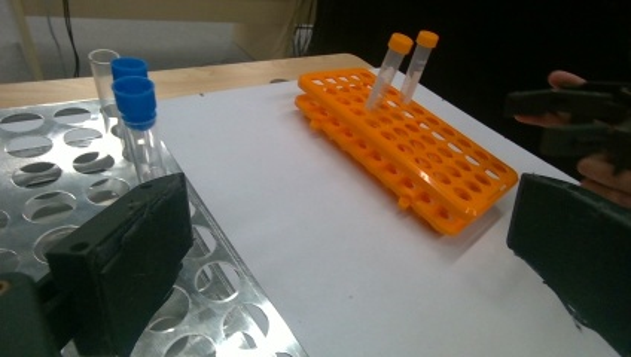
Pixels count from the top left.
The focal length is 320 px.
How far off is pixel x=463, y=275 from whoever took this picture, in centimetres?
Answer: Roughly 28.0 centimetres.
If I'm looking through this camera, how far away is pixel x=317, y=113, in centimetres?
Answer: Looks like 37.9 centimetres.
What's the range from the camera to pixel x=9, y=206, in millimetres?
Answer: It's about 139 millimetres away.
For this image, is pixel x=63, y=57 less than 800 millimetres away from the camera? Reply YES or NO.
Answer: NO
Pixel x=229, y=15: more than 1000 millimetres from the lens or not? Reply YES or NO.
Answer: YES
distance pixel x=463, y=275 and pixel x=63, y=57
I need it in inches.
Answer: About 66.0 inches.
